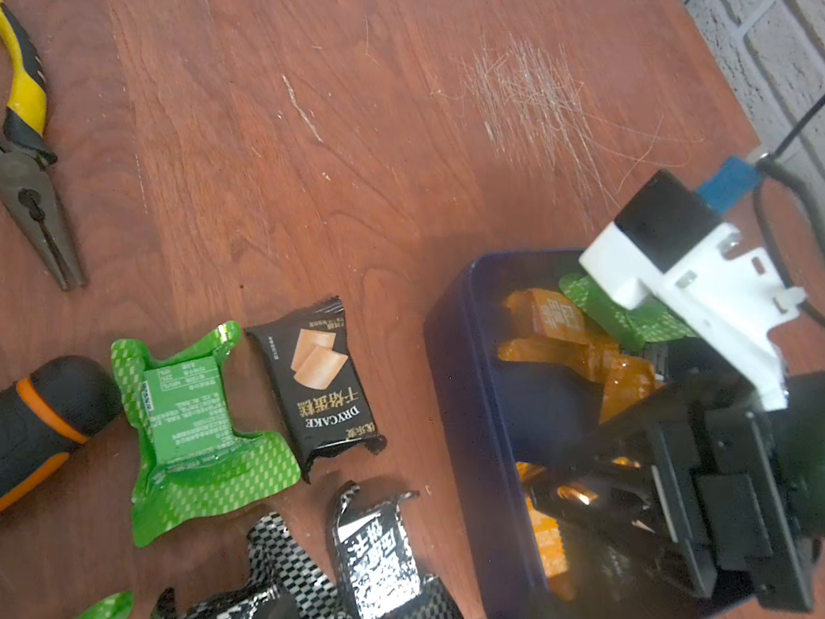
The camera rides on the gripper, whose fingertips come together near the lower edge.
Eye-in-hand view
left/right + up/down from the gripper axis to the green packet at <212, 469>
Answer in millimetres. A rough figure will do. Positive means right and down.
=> -90, 37
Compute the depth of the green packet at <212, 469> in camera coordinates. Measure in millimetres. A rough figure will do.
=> 191
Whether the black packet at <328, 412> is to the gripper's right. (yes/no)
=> no
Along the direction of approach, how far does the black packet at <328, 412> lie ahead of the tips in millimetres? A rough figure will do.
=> 119
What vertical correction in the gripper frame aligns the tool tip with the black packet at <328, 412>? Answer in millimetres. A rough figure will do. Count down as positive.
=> 30
